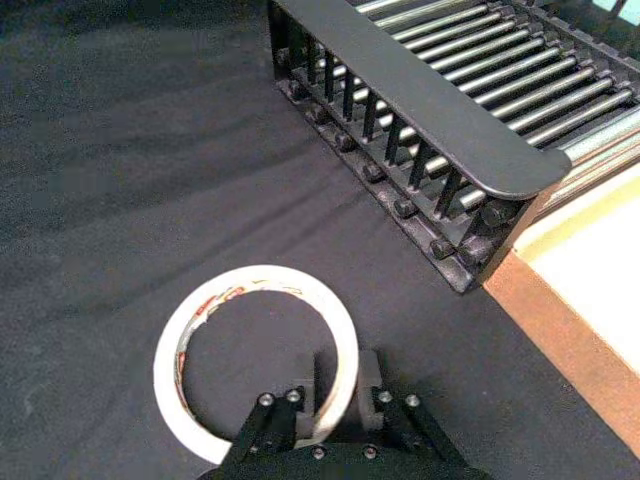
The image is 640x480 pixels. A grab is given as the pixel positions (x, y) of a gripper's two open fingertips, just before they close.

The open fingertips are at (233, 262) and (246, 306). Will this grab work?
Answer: Yes

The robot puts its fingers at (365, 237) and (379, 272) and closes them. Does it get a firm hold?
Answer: No

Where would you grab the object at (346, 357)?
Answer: [[208, 262], [236, 323]]

